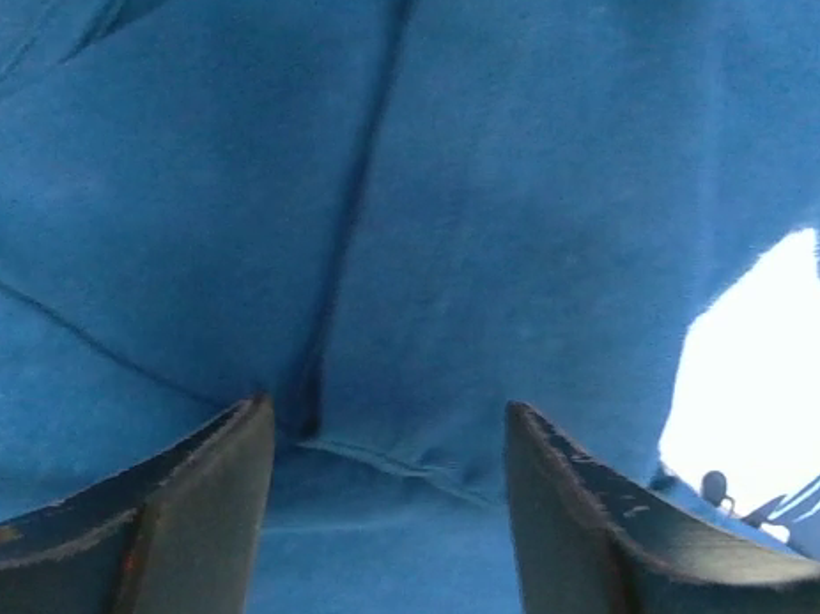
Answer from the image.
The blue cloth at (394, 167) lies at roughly 13.4 cm from the camera.
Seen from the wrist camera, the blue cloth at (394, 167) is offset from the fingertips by 0.2 cm to the right.
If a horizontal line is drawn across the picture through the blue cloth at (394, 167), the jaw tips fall below it.
